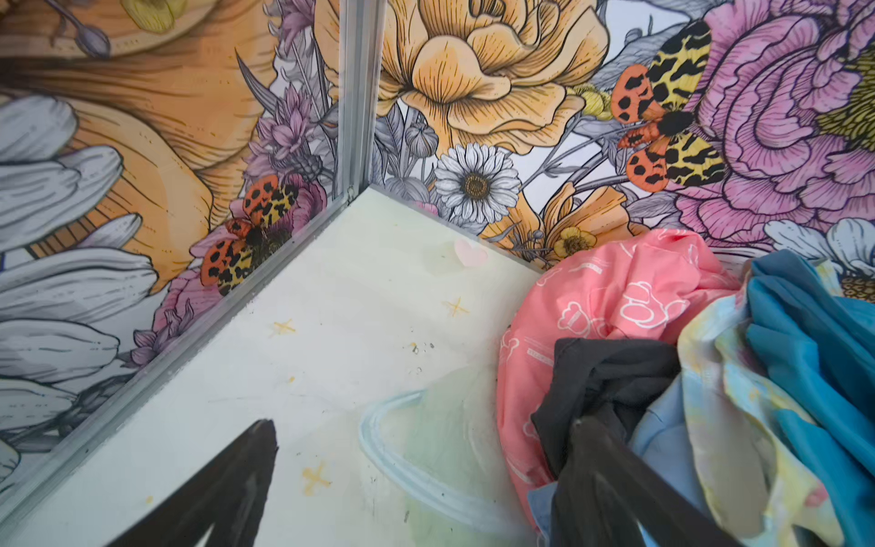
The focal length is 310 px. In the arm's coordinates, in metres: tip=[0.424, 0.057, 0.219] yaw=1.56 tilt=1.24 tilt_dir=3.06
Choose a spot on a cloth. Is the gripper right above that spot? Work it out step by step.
Cloth: pixel (612, 377)
Going straight down, the gripper lands at: (367, 525)
Gap right in the picture ≈ 0.169 m
Gap up in the picture ≈ 0.075 m
Picture right, in the arm's axes = (cos(yaw), sin(yaw)) = (cos(1.56), sin(1.56)) = (0.011, 1.000)
Picture up, in the arm's axes = (-sin(yaw), cos(yaw)) = (-1.000, 0.011)
Move = gap right * picture right + gap up * picture up = 0.169 * (0.011, 1.000) + 0.075 * (-1.000, 0.011) = (-0.073, 0.170) m
New position = tip + move = (0.424, 0.057) + (-0.073, 0.170) = (0.351, 0.227) m
Distance to move = sqrt((-0.073)^2 + 0.170^2) = 0.185 m
Lined up (within 0.02 m)? 0.185 >= 0.02, so no
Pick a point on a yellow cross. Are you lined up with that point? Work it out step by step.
Yellow cross: pixel (314, 475)
Going straight down, the gripper lands at: (367, 525)
Gap right in the picture ≈ -0.046 m
Gap up in the picture ≈ 0.029 m
Picture right, in the arm's axes = (cos(yaw), sin(yaw)) = (cos(1.56), sin(1.56)) = (0.011, 1.000)
Picture up, in the arm's axes = (-sin(yaw), cos(yaw)) = (-1.000, 0.011)
Move = gap right * picture right + gap up * picture up = -0.046 * (0.011, 1.000) + 0.029 * (-1.000, 0.011) = (-0.030, -0.046) m
New position = tip + move = (0.424, 0.057) + (-0.030, -0.046) = (0.394, 0.011) m
Distance to move = sqrt((-0.030)^2 + (-0.046)^2) = 0.055 m
Lined up (within 0.02 m)? 0.055 >= 0.02, so no
